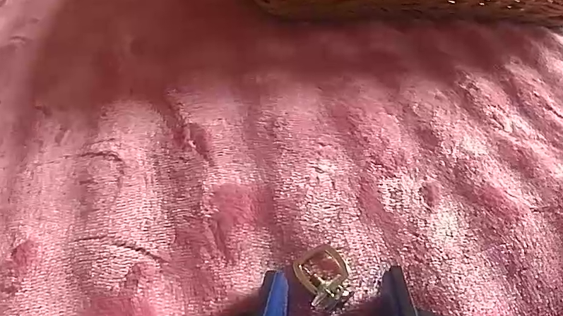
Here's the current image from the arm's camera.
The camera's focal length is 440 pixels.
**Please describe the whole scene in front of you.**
A plush pink fabric fills most of the view, lit brightly in places and shadowed towards the top. A small gold-coloured, ring-like item lies between two bluish gripper tips at the bottom. The edge of a brown woven item, perhaps a basket, shows at the top right.

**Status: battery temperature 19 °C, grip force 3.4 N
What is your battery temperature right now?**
19 °C

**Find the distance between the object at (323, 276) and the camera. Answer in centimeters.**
approx. 12.6 centimetres

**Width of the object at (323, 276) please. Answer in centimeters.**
approx. 1.4 centimetres

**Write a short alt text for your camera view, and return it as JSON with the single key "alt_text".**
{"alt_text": "Blue gripper tips on either side of a small gold-coloured piece of jewellery on a fuzzy pink cloth"}

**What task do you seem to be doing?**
Picking up a small piece of jewellery

